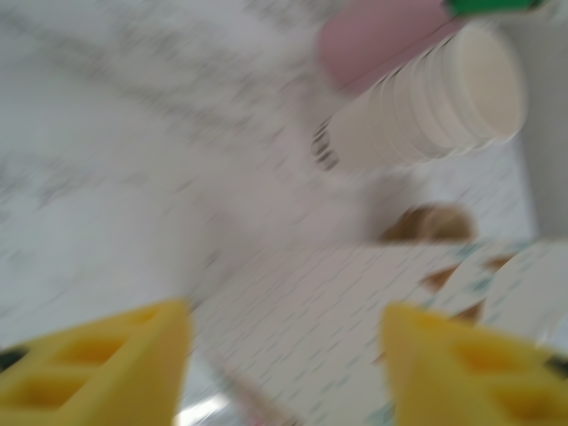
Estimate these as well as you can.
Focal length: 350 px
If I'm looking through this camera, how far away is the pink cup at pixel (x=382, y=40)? In this image, the depth of the pink cup at pixel (x=382, y=40) is roughly 347 mm.
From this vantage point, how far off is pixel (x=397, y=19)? The camera depth at pixel (x=397, y=19) is 323 mm.
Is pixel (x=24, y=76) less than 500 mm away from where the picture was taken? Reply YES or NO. YES
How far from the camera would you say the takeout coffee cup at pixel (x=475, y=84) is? The z-distance from the camera to the takeout coffee cup at pixel (x=475, y=84) is 244 mm.
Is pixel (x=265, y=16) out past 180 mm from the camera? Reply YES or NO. YES
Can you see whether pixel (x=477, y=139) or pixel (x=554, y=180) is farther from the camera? Measured from the camera, the farther of pixel (x=477, y=139) and pixel (x=554, y=180) is pixel (x=554, y=180).
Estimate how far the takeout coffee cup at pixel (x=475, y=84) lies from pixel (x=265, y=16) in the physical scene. Measured point to point, pixel (x=265, y=16) and the takeout coffee cup at pixel (x=475, y=84) are 247 mm apart.
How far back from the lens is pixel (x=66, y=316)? In camera coordinates, pixel (x=66, y=316) has a depth of 258 mm.
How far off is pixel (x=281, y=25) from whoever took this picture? The camera sees pixel (x=281, y=25) at a depth of 396 mm.
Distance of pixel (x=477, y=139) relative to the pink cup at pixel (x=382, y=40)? The 3D distance between the pink cup at pixel (x=382, y=40) and pixel (x=477, y=139) comes to 159 mm.
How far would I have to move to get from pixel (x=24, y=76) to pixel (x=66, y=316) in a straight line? distance from pixel (x=24, y=76) to pixel (x=66, y=316) is roughly 185 mm
